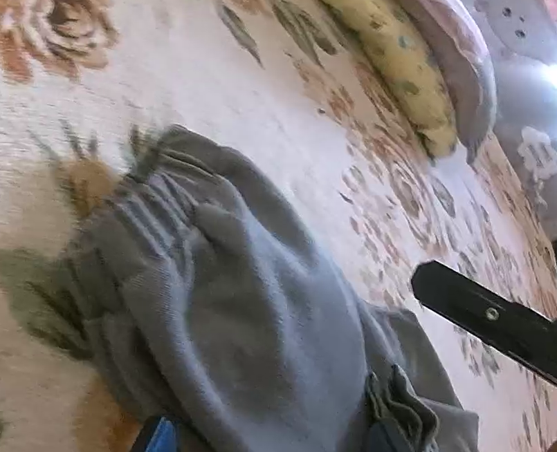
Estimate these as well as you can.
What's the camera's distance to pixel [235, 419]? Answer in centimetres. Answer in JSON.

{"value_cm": 14.8}

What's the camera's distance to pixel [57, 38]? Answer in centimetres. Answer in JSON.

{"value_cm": 20.7}

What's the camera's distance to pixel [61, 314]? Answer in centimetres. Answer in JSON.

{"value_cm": 14.6}

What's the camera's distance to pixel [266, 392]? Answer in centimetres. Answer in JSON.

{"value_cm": 16.6}

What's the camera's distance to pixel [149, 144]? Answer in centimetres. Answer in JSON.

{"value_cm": 22.8}

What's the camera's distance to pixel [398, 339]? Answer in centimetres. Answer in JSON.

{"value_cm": 31.0}

